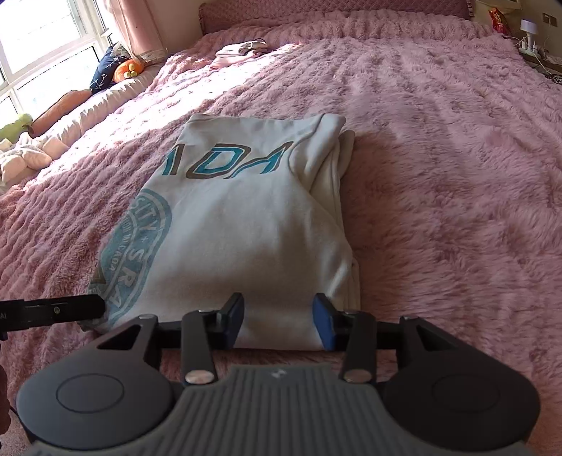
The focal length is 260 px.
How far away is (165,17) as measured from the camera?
4.405ft

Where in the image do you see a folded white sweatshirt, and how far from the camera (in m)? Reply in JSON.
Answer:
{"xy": [246, 224], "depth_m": 0.187}

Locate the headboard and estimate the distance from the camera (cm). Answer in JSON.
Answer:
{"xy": [319, 5], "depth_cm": 139.5}

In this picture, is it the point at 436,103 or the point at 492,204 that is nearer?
the point at 492,204

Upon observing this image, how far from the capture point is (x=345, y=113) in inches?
14.44

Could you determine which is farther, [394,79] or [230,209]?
[394,79]

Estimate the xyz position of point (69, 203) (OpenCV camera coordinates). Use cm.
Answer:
(-43.4, -5.4, 42.7)

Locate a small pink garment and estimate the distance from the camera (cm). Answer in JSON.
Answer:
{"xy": [240, 50], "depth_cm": 114.7}

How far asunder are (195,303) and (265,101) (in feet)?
1.458

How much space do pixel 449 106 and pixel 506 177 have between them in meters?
0.190

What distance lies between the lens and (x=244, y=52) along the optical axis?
115.2 centimetres

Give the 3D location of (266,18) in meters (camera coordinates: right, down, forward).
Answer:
(-0.100, -1.565, 1.555)

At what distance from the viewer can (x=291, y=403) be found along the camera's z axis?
0.050 m

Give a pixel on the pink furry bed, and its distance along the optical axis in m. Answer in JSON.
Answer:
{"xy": [444, 173], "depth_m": 0.229}

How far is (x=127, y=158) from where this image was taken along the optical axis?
483mm

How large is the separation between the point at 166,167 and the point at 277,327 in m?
0.261

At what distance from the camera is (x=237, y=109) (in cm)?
50.2

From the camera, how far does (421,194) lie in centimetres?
21.8

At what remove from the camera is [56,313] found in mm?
167

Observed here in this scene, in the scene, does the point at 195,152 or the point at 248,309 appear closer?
the point at 248,309

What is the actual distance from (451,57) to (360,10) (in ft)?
3.583
